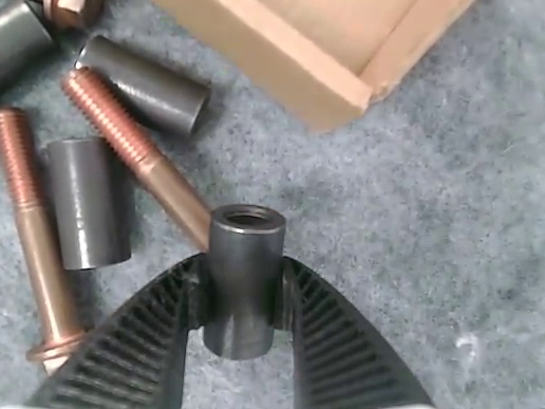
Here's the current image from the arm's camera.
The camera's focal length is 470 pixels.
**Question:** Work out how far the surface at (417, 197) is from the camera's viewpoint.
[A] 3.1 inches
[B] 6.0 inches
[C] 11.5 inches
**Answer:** B

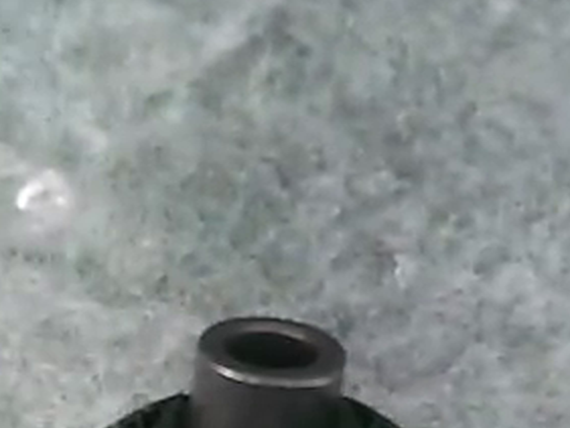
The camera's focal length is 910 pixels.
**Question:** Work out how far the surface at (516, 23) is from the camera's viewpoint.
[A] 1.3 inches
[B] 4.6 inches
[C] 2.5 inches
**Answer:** B

